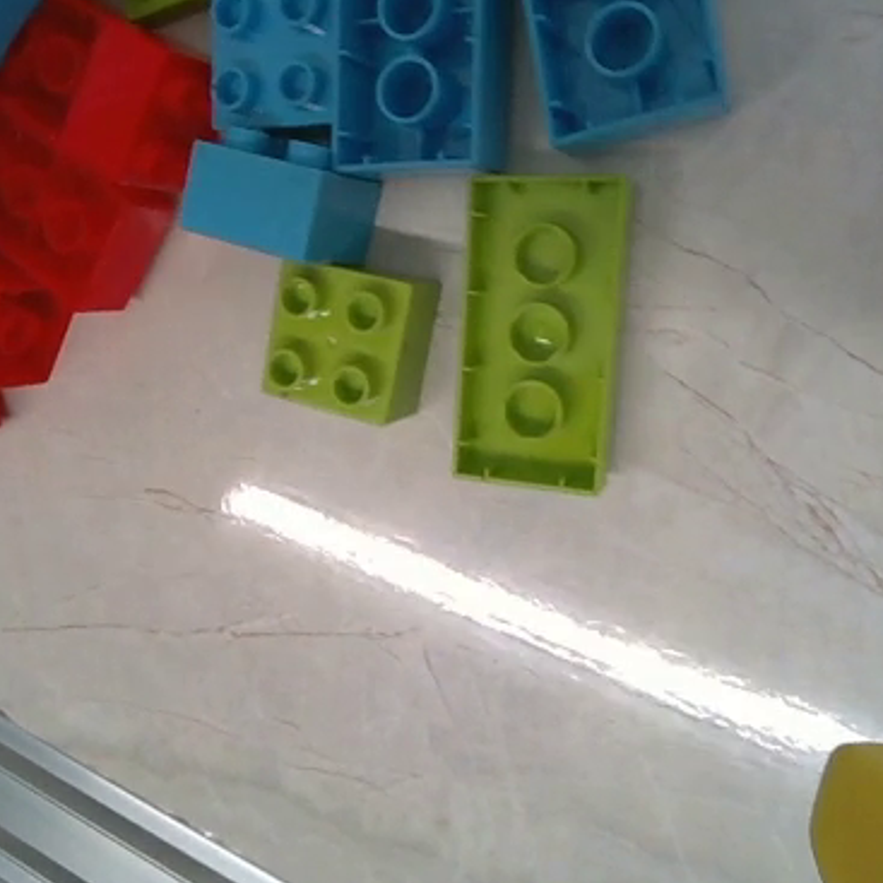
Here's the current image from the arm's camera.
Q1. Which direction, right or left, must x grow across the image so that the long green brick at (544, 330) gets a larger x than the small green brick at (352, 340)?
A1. Right.

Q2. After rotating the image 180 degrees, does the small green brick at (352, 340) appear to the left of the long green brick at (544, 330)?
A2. No.

